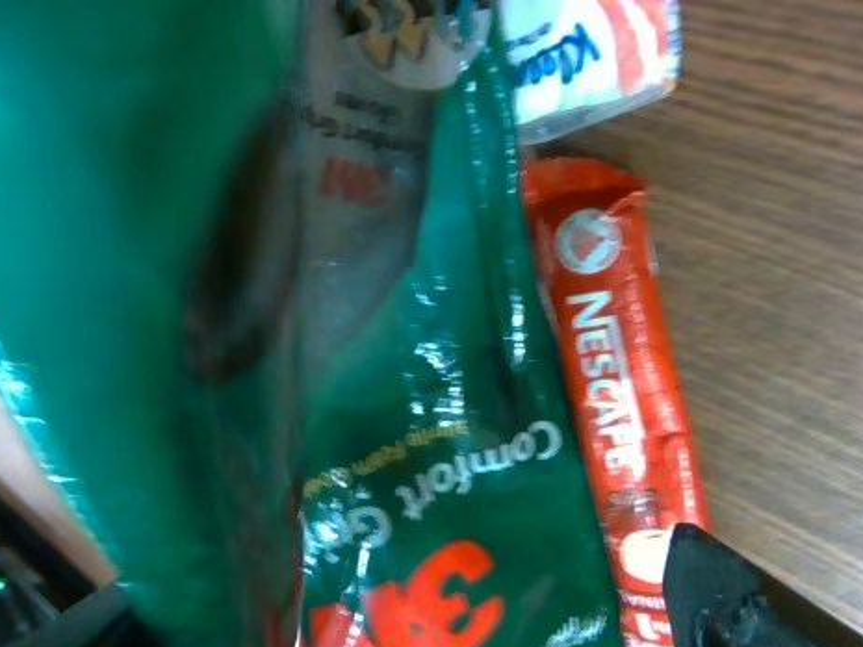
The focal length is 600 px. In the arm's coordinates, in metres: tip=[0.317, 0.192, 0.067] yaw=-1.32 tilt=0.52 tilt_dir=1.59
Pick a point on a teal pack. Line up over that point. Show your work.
Teal pack: pixel (192, 210)
Spot straight below the gripper: (576, 405)
Offset right in the image ≈ -0.015 m
Offset up in the image ≈ 0.055 m
Image right, in the arm's axes = (cos(yaw), sin(yaw)) = (cos(-1.32), sin(-1.32)) = (0.248, -0.969)
Image up, in the arm's axes = (-sin(yaw), cos(yaw)) = (0.969, 0.248)
Move = offset right × image right + offset up × image up = -0.015 × (0.248, -0.969) + 0.055 × (0.969, 0.248) = (0.050, 0.028) m
Goal = tip + move = (0.317, 0.192) + (0.050, 0.028) = (0.367, 0.220) m
Distance to move = √(0.050² + 0.028²) = 0.057 m
Lined up before the move (within 0.02 m)? 0.057 ≥ 0.02, so no
